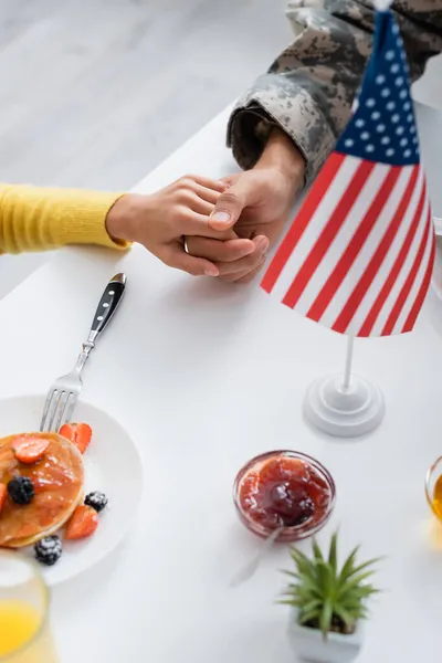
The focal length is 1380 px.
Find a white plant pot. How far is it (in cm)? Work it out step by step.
Location: (322, 646)
Edges: (288, 635), (359, 651)
Size in pixels = √((359 - 288)² + (651 - 635)²) = 73 px
Actual size ≈ 5.7 cm
Distance from the camera = focal length · actual size / size in pixels = 1380 · 5.7 / 73 = 107.8 cm
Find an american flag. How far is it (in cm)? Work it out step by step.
Location: (365, 212)
Edges: (343, 332), (391, 13)
Size in pixels = √((391 - 343)² + (332 - 13)²) = 323 px
Actual size ≈ 27.4 cm
Distance from the camera = focal length · actual size / size in pixels = 1380 · 27.4 / 323 = 117.1 cm
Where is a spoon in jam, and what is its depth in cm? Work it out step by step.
Location: (286, 514)
Edges: (237, 586), (298, 490)
Size in pixels = √((298 - 237)² + (586 - 490)²) = 114 px
Actual size ≈ 9.9 cm
Distance from the camera = focal length · actual size / size in pixels = 1380 · 9.9 / 114 = 119.8 cm
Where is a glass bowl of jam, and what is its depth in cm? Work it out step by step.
Location: (284, 495)
Edges: (233, 491), (334, 498)
Size in pixels = √((334 - 233)² + (498 - 491)²) = 101 px
Actual size ≈ 8.8 cm
Distance from the camera = focal length · actual size / size in pixels = 1380 · 8.8 / 101 = 120.2 cm
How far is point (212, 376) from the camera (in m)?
1.342
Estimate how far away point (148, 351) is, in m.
1.373
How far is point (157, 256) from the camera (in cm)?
146.1
